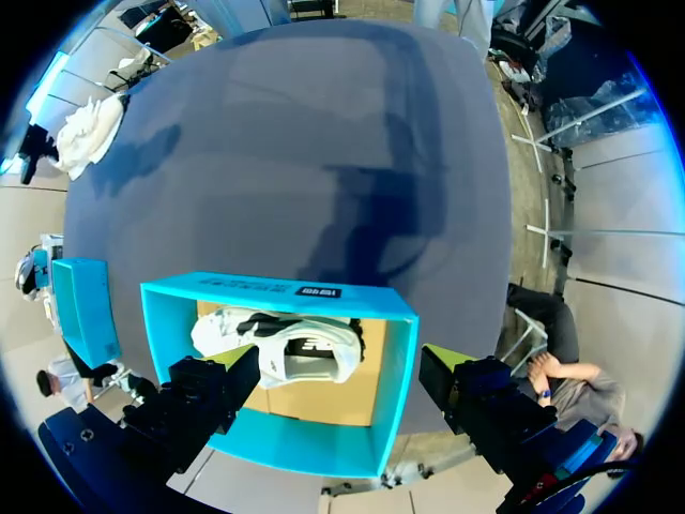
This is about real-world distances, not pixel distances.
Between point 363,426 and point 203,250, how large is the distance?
0.47m

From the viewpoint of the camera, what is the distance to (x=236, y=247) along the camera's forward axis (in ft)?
1.20

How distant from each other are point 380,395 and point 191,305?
378 mm

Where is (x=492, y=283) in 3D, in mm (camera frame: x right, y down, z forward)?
(279, 39, 347)

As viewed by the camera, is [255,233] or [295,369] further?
[255,233]

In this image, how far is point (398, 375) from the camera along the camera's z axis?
241mm

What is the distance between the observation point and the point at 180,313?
1.052 ft

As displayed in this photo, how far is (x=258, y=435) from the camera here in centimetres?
31.1

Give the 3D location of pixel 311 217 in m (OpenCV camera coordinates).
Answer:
(-0.046, -0.070, 0.354)

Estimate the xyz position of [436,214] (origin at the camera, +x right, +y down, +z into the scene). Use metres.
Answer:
(0.157, -0.078, 0.344)

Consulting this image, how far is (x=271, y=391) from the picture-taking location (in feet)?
1.23

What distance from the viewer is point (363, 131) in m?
0.34

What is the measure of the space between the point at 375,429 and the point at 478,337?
0.26 m

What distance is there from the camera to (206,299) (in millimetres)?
227

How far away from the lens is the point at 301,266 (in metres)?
0.36

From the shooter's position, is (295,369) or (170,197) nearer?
(295,369)

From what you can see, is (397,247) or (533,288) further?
(533,288)

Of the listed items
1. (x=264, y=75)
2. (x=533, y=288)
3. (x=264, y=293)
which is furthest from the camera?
(x=533, y=288)

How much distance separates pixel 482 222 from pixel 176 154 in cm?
63.4

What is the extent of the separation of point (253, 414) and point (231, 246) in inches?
13.51

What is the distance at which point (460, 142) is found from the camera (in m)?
0.33

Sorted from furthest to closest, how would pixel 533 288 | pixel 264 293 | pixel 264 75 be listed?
pixel 533 288 → pixel 264 75 → pixel 264 293

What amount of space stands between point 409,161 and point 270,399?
51.3 cm
